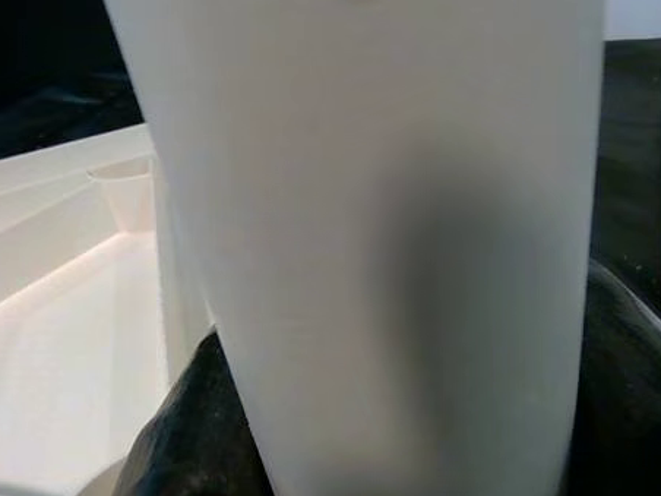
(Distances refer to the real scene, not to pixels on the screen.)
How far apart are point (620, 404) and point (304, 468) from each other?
0.107 ft

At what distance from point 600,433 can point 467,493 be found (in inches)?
0.62

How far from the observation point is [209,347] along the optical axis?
74mm

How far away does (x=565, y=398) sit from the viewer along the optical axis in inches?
2.37

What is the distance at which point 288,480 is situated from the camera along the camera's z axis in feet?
0.205

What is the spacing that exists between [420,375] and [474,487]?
1.4cm

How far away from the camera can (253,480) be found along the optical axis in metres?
0.063

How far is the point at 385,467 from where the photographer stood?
5.7 centimetres

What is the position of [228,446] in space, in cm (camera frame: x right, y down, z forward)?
(-1.0, 2.0, 6.2)

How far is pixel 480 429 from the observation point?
0.055 meters

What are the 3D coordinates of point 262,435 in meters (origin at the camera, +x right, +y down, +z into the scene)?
(-0.007, 0.019, 0.062)

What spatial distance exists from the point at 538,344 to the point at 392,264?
1.6cm

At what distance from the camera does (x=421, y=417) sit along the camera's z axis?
54 mm

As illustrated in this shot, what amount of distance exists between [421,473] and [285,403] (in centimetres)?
1.5

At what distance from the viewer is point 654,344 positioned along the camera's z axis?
6.4 cm

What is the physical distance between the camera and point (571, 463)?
6.5 centimetres

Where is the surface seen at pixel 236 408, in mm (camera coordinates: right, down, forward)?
(-10, 17, 65)
